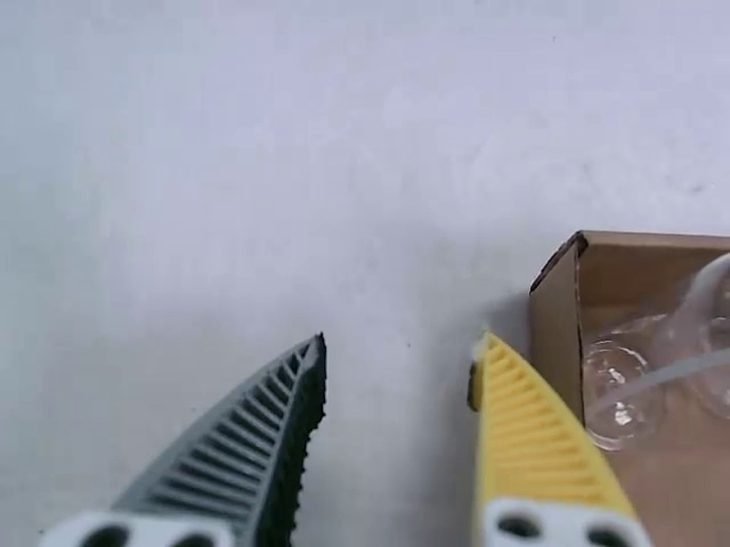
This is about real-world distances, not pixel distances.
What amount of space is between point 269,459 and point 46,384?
14.1cm

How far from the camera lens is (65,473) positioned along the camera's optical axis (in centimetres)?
18.3

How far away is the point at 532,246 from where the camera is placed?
0.693ft

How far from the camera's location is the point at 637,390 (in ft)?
0.604

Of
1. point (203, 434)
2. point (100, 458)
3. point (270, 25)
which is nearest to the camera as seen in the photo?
point (203, 434)

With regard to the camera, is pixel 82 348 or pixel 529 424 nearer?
pixel 529 424

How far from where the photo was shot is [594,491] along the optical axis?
8.7 centimetres

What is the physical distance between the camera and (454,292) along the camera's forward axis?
20.4 centimetres

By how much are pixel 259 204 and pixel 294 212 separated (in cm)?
1.5

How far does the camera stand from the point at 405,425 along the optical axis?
19.0 centimetres

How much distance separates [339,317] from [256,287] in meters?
0.035

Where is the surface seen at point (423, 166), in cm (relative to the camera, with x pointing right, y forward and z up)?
(3.0, 22.2, 4.3)

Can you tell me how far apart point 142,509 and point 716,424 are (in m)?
0.195

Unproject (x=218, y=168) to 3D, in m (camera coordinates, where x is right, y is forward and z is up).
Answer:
(-0.057, 0.220, 0.042)

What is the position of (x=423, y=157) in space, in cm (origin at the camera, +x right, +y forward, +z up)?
(3.0, 22.3, 4.7)

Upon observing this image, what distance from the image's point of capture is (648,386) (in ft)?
0.607

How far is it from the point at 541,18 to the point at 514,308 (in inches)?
5.63

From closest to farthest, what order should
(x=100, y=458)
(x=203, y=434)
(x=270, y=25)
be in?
(x=203, y=434) → (x=100, y=458) → (x=270, y=25)

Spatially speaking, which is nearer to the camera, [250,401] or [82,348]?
[250,401]

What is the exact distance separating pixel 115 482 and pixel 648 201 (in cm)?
23.4

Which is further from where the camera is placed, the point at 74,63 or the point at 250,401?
the point at 74,63

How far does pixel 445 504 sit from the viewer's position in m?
0.181

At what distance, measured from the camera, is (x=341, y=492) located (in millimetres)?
181
